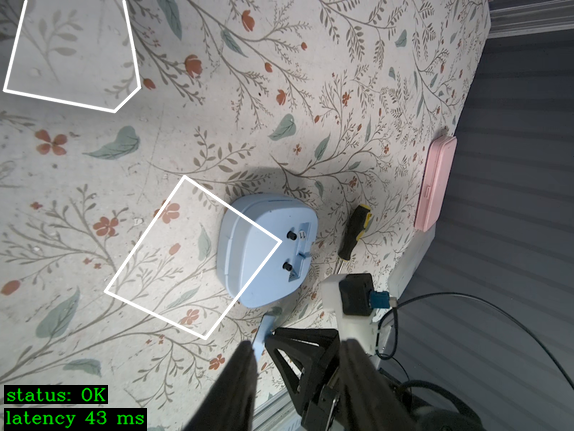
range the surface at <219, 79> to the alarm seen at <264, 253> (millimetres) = 125
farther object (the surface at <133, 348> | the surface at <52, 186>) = surface at <133, 348>
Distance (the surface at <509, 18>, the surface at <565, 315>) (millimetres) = 617
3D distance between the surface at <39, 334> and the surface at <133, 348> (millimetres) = 59
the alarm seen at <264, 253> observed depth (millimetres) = 199
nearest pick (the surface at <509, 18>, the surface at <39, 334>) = surface at <39, 334>
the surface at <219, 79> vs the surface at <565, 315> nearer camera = surface at <219, 79>
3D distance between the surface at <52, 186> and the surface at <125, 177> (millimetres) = 33
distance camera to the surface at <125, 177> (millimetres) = 151
